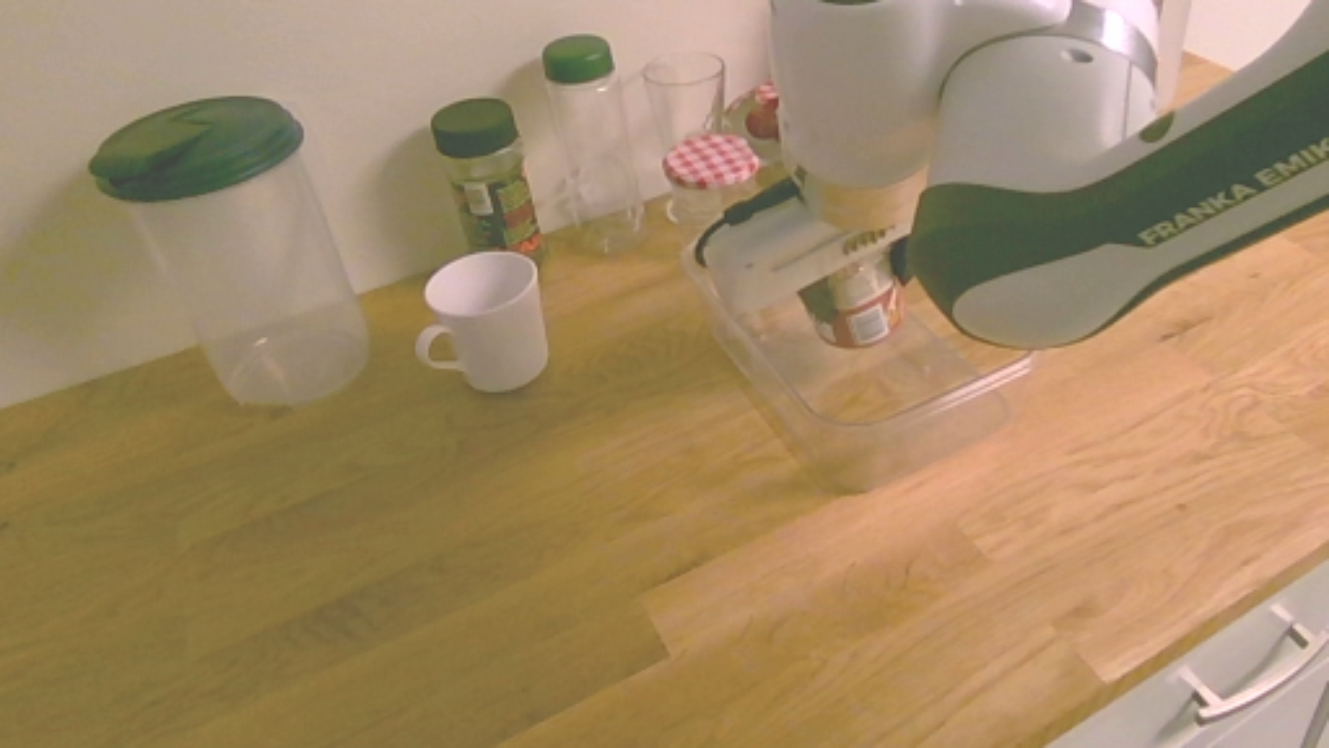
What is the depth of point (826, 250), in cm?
60.5
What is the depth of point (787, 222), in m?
0.564
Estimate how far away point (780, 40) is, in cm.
45.4
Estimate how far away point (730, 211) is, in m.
0.548
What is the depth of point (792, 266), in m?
0.600
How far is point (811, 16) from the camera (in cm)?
42.1
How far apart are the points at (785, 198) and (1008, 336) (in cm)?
17.0
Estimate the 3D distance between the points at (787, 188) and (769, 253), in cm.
3.9
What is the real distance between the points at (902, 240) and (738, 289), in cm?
14.0
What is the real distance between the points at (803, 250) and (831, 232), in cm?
2.0
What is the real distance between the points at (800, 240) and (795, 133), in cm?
8.0
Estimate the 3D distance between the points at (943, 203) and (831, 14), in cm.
8.9
